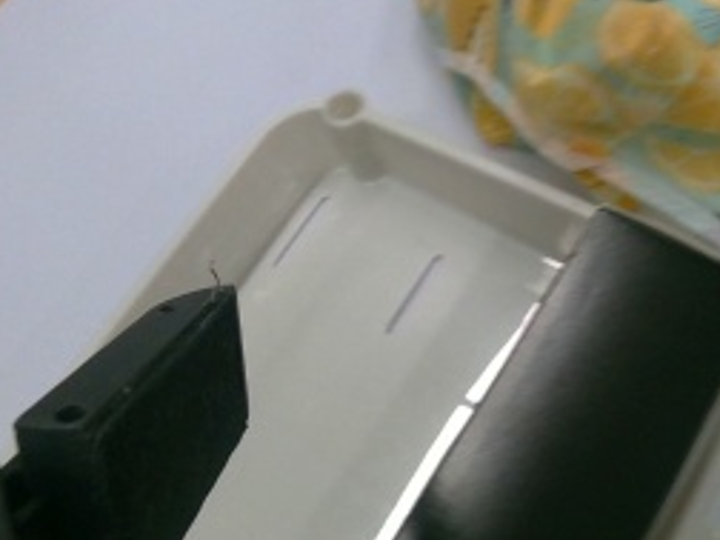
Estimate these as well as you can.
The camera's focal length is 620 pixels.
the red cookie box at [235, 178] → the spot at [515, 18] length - Can't see any red cookie box.
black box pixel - [578, 418]
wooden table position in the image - Not found.
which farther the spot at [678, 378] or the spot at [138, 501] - The spot at [678, 378].
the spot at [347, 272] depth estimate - 9 in.
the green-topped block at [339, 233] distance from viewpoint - Green-topped block not visible.
